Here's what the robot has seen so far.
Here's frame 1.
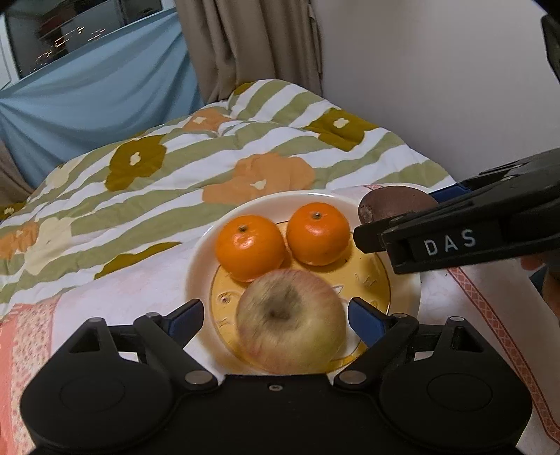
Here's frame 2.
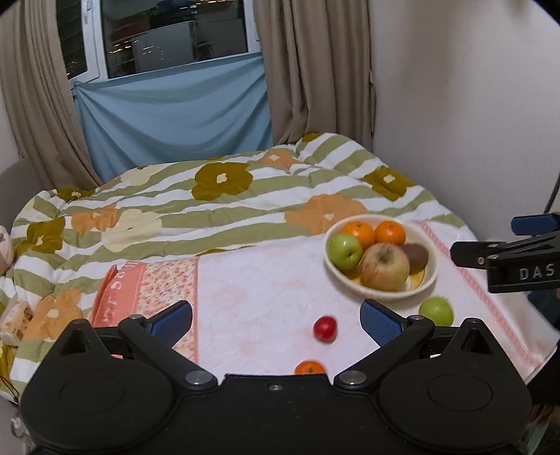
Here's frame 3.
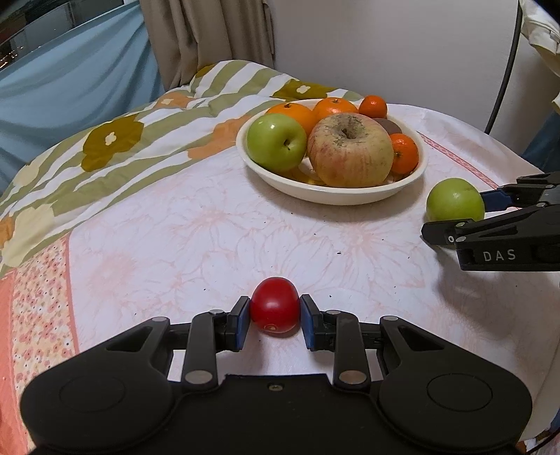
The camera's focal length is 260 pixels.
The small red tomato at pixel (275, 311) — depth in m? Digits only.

0.137

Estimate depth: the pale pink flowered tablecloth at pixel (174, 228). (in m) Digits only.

0.224

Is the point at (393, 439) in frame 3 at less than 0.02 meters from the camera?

Nope

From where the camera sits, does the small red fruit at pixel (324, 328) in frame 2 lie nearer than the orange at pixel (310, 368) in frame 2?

Nope

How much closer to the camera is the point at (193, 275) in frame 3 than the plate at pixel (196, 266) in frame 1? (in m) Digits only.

0.038

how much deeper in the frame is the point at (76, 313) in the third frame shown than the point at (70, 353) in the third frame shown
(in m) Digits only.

0.024

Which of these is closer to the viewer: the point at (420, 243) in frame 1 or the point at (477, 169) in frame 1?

point at (420, 243) in frame 1

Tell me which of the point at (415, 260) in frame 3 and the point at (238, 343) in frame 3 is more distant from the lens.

point at (415, 260) in frame 3

